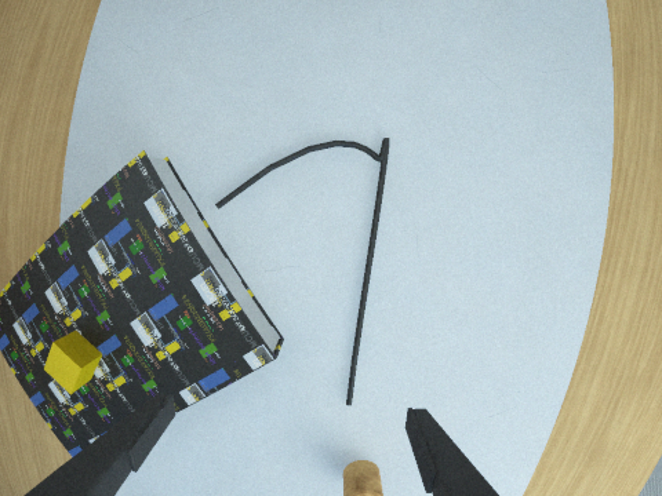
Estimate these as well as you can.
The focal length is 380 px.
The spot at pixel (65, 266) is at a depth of 19.2 cm.
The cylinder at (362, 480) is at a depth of 21.4 cm.
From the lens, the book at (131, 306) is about 19.4 cm away.
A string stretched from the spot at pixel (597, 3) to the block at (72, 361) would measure 44.1 cm.
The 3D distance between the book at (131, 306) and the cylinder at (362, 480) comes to 18.1 cm.
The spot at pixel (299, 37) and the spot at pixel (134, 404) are 25.2 cm apart.
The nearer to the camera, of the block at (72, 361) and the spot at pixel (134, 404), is the block at (72, 361).
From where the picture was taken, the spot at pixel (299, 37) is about 20.6 cm away.
